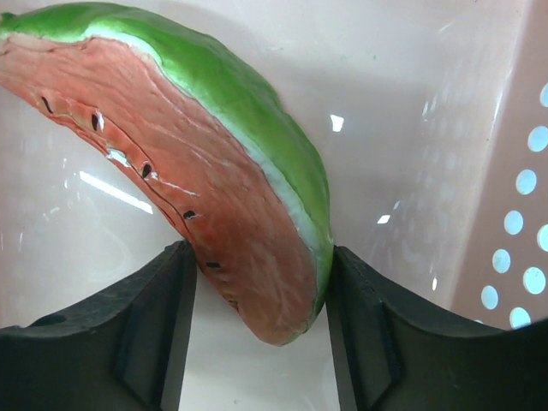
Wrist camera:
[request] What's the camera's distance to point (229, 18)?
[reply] 12.9 cm, roughly.
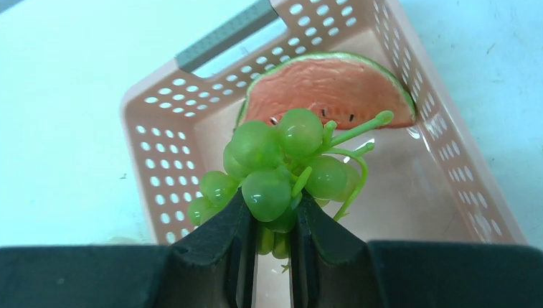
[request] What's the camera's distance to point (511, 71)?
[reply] 21.4 cm, roughly.
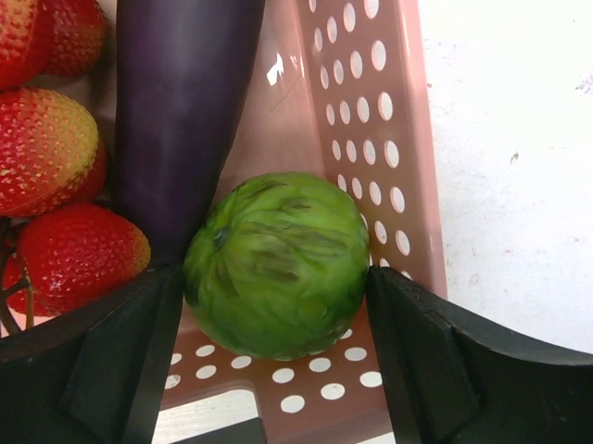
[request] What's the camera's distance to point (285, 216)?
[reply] 13.2 cm, roughly.
